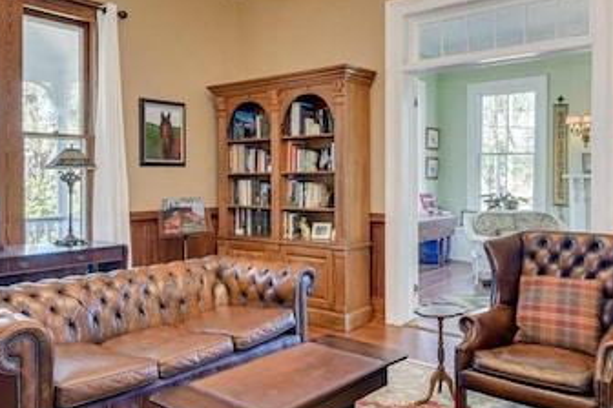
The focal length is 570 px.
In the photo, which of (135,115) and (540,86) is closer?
(135,115)

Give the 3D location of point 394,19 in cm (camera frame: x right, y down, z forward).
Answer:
(77, -163, 501)

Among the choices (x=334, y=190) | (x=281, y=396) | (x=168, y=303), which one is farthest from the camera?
(x=334, y=190)

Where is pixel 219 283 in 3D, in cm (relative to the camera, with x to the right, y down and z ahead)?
(-60, 54, 395)

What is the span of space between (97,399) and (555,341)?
2.30 metres

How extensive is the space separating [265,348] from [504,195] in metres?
5.95

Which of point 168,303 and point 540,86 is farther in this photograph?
point 540,86

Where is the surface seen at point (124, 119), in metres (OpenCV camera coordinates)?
(-1.67, -0.78, 5.20)

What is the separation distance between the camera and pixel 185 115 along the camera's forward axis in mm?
5707

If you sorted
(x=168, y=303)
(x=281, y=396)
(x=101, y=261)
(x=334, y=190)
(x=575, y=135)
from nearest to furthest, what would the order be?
(x=281, y=396)
(x=168, y=303)
(x=101, y=261)
(x=334, y=190)
(x=575, y=135)

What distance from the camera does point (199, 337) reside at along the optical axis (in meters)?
3.14

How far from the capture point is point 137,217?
531 centimetres

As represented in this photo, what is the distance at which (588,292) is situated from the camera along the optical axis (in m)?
3.11

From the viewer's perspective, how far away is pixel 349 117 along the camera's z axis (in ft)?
16.4

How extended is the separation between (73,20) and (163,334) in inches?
120

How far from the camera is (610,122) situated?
3.99m

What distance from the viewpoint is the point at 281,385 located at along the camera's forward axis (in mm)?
2357

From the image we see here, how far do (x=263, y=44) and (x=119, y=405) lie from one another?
4.25 m

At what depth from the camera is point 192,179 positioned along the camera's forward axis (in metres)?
5.80

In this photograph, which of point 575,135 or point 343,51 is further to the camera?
point 575,135

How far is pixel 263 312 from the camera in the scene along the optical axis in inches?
142

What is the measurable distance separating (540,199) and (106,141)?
19.6ft

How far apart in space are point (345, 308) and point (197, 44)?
3035 millimetres
